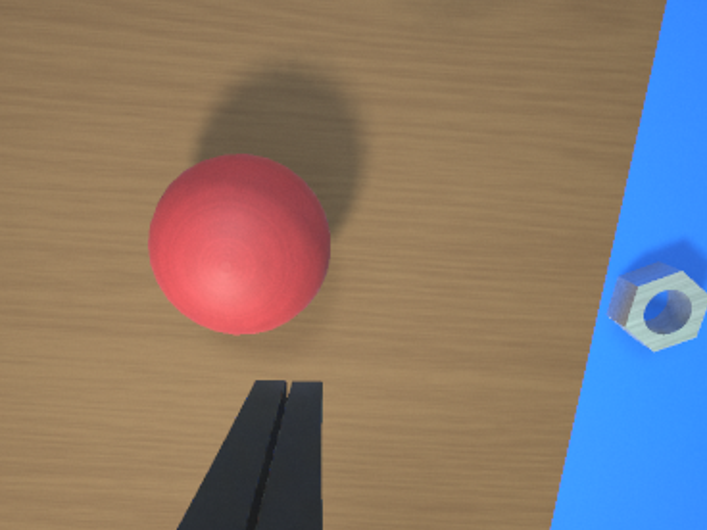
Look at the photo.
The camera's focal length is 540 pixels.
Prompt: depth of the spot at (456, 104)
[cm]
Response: The depth is 22.6 centimetres.

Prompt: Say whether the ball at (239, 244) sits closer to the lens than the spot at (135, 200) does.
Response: Yes

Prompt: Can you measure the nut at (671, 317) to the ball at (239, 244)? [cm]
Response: It comes to 19.6 centimetres.

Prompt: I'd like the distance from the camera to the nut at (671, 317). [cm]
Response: The depth is 24.5 centimetres.

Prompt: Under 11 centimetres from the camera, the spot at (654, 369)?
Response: No

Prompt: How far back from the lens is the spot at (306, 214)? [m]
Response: 0.183 metres, roughly.

